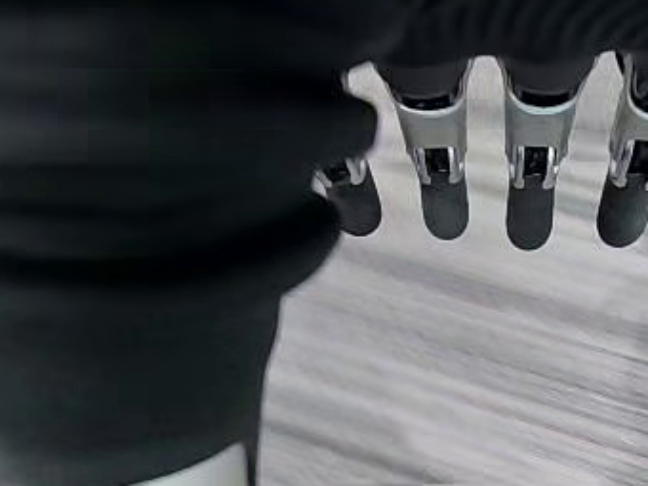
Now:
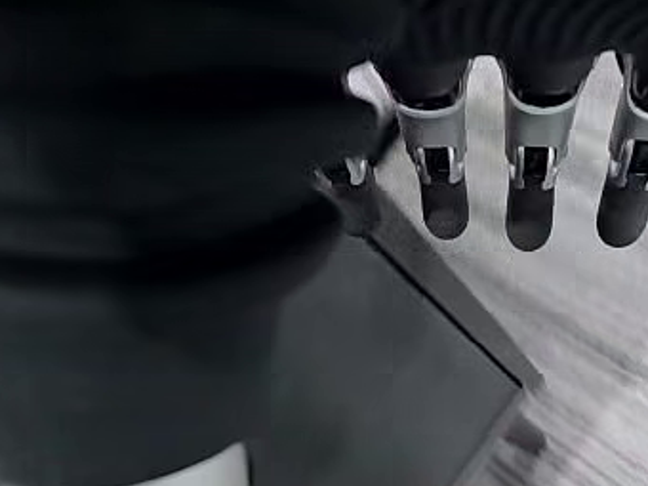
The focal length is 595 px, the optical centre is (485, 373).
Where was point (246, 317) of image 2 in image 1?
on the gripper
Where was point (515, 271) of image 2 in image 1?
hidden
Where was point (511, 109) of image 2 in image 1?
on the gripper
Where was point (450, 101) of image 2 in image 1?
on the gripper
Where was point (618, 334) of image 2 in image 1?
hidden
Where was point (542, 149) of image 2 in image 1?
on the gripper
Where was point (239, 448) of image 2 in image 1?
on the gripper
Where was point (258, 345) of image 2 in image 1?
on the gripper
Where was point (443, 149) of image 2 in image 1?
on the gripper
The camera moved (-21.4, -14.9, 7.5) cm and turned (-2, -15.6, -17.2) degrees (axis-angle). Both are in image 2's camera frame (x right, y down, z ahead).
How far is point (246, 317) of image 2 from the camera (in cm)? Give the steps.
Same point in image 1: it moves with the camera, so can't triangulate
Depth by eye ~ 6.2 cm
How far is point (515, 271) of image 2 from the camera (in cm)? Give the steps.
Same point in image 1: hidden, so can't triangulate
Depth by eye ~ 70.4 cm
